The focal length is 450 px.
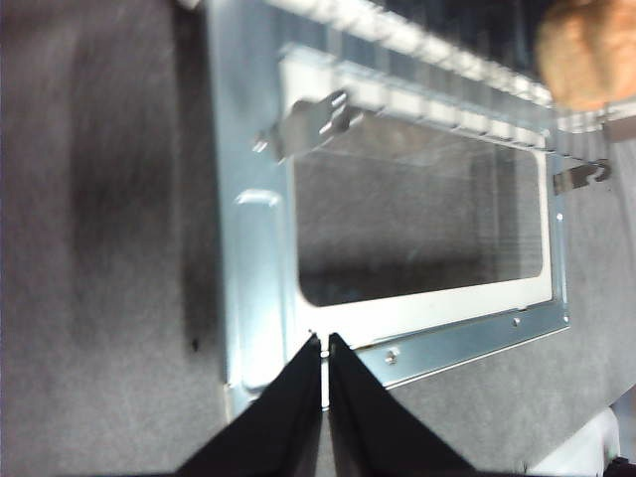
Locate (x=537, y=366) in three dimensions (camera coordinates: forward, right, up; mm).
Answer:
(404, 189, -114)

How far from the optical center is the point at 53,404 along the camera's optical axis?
0.16 metres

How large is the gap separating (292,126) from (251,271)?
2.25 inches

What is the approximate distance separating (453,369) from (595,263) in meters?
0.29

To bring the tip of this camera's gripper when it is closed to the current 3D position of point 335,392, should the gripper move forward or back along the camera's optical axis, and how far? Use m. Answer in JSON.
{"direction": "back", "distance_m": 0.030}

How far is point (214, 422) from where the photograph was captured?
0.20 meters

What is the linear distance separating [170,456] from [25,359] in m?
0.07

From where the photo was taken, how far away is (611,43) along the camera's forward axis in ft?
0.82

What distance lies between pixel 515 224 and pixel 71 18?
0.34 metres

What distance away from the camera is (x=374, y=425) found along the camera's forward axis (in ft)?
0.25

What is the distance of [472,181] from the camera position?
1.126 ft

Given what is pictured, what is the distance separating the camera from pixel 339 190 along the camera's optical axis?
0.828 ft

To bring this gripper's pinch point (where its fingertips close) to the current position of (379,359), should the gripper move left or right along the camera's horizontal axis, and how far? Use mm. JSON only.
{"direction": "right", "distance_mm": 23}

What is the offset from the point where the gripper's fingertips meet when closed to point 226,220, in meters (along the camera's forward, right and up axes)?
(0.036, -0.036, 0.036)

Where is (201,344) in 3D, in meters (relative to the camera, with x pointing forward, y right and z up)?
(0.194, -0.053, -0.045)

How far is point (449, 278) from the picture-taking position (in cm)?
31.7

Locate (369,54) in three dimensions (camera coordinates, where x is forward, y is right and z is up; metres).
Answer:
(0.214, 0.021, 0.088)

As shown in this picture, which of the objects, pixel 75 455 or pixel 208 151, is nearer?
pixel 75 455

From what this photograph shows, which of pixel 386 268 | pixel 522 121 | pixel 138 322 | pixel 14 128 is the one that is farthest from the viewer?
pixel 522 121

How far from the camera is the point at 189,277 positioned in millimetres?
192

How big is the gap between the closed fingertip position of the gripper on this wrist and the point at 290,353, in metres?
0.05

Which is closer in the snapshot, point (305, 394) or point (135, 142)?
point (305, 394)

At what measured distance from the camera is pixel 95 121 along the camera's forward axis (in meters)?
0.17

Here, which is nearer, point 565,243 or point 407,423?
point 407,423

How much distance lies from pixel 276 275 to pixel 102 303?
6.6 cm

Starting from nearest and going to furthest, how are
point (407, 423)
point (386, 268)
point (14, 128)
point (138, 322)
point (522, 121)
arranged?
point (407, 423) < point (14, 128) < point (138, 322) < point (386, 268) < point (522, 121)

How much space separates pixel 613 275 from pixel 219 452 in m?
0.60
